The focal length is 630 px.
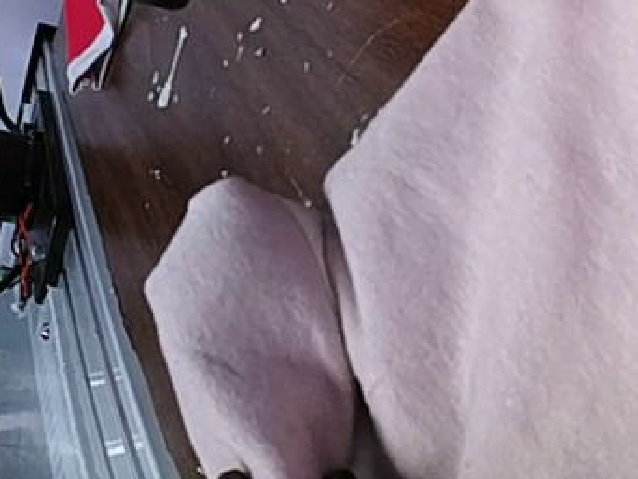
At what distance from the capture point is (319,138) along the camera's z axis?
135 mm

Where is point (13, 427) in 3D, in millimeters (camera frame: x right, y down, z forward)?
(-233, 153, 441)

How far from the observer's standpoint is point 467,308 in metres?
0.080

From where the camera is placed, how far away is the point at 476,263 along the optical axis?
79mm

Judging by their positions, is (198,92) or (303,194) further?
(198,92)

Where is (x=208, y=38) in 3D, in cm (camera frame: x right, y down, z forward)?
(-3.6, -6.5, 19.6)

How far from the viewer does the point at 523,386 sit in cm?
7.1

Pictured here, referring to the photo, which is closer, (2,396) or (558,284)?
(558,284)

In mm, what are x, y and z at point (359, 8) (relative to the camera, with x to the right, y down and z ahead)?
(9, -48, 127)

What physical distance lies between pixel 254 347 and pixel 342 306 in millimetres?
15

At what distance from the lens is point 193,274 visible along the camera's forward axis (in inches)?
4.09

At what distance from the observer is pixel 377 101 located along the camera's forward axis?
11.9cm

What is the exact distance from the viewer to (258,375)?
0.094 meters

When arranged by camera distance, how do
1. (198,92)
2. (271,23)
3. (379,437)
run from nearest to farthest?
(379,437)
(271,23)
(198,92)

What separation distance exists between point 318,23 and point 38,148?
0.308 metres

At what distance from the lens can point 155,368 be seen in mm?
205

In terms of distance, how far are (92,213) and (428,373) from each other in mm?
258

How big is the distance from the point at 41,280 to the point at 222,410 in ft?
0.955

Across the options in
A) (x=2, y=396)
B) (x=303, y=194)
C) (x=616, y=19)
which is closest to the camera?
(x=616, y=19)

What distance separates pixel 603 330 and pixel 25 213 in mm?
387

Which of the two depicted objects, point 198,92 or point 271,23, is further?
point 198,92

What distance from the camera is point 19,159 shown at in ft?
1.255
